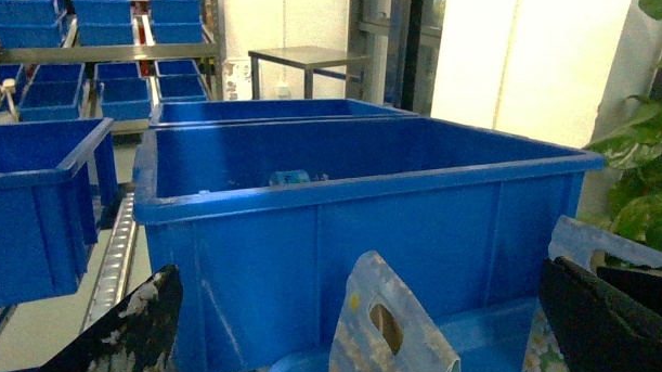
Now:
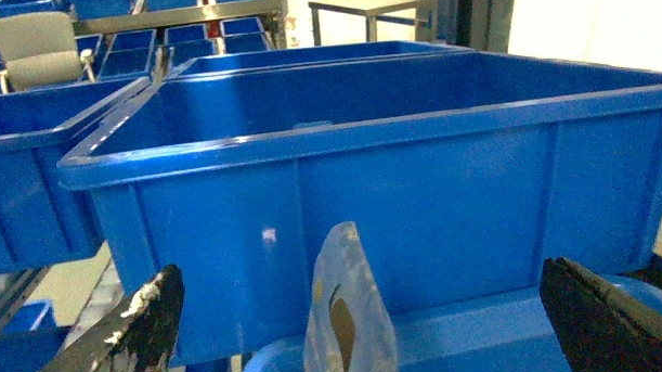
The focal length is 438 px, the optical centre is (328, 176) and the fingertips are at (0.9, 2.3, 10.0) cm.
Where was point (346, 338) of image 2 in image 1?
[389, 330]
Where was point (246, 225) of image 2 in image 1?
[276, 258]
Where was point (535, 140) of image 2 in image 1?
[484, 194]
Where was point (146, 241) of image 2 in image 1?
[199, 270]
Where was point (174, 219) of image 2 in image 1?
[221, 252]
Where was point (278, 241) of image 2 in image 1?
[299, 271]
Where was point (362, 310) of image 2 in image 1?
[404, 308]
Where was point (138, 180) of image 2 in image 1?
[199, 218]
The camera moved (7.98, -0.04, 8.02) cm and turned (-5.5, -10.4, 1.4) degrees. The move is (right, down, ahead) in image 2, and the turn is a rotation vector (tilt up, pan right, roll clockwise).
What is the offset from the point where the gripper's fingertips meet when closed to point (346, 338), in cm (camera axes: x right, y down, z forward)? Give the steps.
Match in image 1: (389, 330)
Lens distortion: small
With the camera's turn undone = (389, 330) rotated by (5.5, 10.4, -1.4) degrees = (473, 287)
Parallax in x = 473 − 346 = 127 px
Pixels from centre = 473 − 328 = 145 px
Depth = (focal length × move right − pixels from centre × move ahead) ÷ parallax = (438 × 7.98 − 145 × 8.02) ÷ 127 = (3495.24 − 1162.9) ÷ 127 = 2332.34 ÷ 127 = 18.4 cm
Right of the camera = (x − centre x) × depth ÷ focal length = (346 − 328) × 18.4 ÷ 438 = 0.8 cm
Down from the camera = (y − centre y) × depth ÷ focal length = (338 − 176) × 18.4 ÷ 438 = 6.8 cm
From the fingertips = (right, down, depth) − fingertips = (0.8, 6.8, 18.4) − (0.9, 2.3, 10.0) = (-0.1, 4.5, 8.4) cm
Between the fingers? no
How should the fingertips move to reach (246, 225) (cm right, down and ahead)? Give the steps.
Match in image 1: (276, 258)
Lens distortion: small
With the camera's turn undone = (276, 258) rotated by (5.5, 10.4, -1.4) degrees = (357, 215)
Parallax in x = 357 − 246 = 111 px
Pixels from centre = 357 − 328 = 29 px
Depth = (focal length × move right − pixels from centre × move ahead) ÷ parallax = (438 × 7.98 − 29 × 8.02) ÷ 111 = (3495.24 − 232.58) ÷ 111 = 3262.66 ÷ 111 = 29.4 cm
Right of the camera = (x − centre x) × depth ÷ focal length = (246 − 328) × 29.4 ÷ 438 = -5.5 cm
Down from the camera = (y − centre y) × depth ÷ focal length = (225 − 176) × 29.4 ÷ 438 = 3.3 cm
From the fingertips = (right, down, depth) − fingertips = (-5.5, 3.3, 29.4) − (0.9, 2.3, 10.0) = (-6.4, 1.0, 19.4) cm
Between the fingers? no
